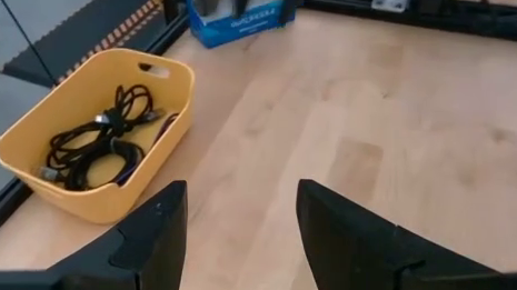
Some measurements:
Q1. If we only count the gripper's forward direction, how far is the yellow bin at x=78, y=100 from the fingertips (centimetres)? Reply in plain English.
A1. About 33.1 centimetres along the axis.

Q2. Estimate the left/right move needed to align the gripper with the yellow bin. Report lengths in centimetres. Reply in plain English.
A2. For the yellow bin: 17.0 centimetres left.

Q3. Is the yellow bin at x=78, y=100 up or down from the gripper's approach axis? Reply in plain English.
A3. You'd move down.

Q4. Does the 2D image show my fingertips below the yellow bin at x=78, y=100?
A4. Yes.

